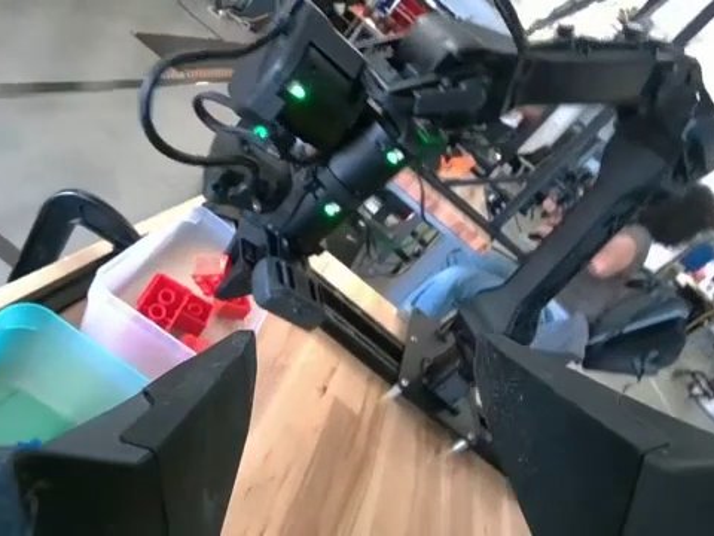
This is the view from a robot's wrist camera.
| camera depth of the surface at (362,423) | 20 inches |
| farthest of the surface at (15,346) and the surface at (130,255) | The surface at (130,255) |
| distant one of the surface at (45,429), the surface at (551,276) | The surface at (551,276) |
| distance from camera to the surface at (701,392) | 182 inches |
